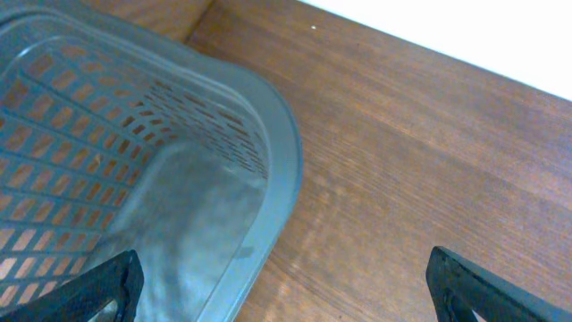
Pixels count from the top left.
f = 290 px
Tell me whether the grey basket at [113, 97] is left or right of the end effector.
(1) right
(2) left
(2)
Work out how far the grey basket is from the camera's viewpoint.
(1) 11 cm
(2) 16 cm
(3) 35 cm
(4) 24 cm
(3)
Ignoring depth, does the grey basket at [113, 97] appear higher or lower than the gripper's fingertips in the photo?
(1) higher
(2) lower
(1)
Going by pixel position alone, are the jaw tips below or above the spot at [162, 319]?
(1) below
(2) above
(2)
